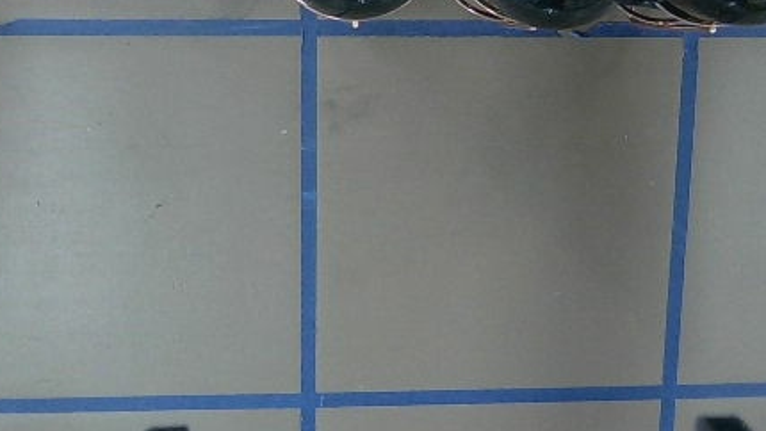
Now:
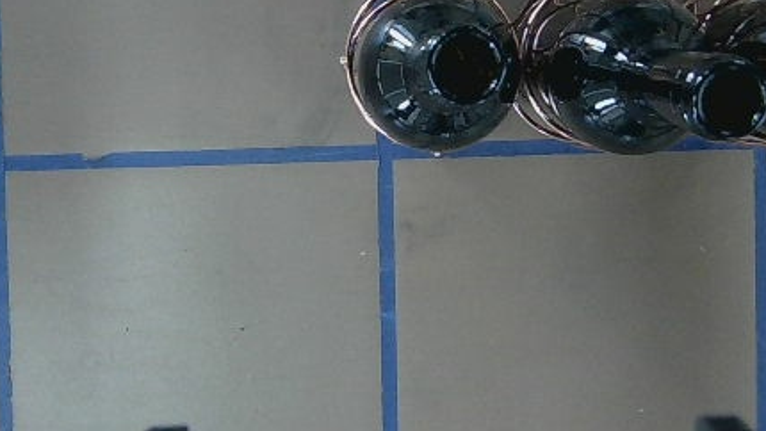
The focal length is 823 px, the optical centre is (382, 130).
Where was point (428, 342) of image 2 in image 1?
[348, 223]
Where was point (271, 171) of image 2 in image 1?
[189, 44]
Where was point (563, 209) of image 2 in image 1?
[490, 92]
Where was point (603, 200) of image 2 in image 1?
[530, 84]
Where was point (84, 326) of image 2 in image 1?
out of view
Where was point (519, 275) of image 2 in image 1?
[442, 158]
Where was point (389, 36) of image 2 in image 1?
out of view
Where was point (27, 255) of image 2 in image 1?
out of view
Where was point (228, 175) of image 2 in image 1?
[144, 47]
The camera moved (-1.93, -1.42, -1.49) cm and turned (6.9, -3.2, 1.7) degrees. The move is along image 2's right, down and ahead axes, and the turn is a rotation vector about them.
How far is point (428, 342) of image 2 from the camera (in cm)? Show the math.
In image 1: (348, 223)
Lens distortion: small
Corrected for the turn = (348, 223) rotated by (-6.9, 3.2, -1.7) degrees = (398, 325)
Parallax in x = 398 - 428 = -30 px
Pixels from centre = 398 - 382 = 16 px
Depth = (focal length * move right - pixels from centre * move ahead) / parallax = (823 * (-1.93) - 16 * (-1.49)) / (-30) = (-1588.39 - (-23.84)) / (-30) = -1564.55 / (-30) = 52.2 cm
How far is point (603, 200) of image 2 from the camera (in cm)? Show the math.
In image 1: (530, 84)
Lens distortion: small
Corrected for the turn = (530, 84) rotated by (-6.9, 3.2, -1.7) degrees = (578, 178)
Parallax in x = 578 - 603 = -25 px
Pixels from centre = 578 - 382 = 196 px
Depth = (focal length * move right - pixels from centre * move ahead) / parallax = (823 * (-1.93) - 196 * (-1.49)) / (-25) = (-1588.39 - (-292.04)) / (-25) = -1296.35 / (-25) = 51.9 cm
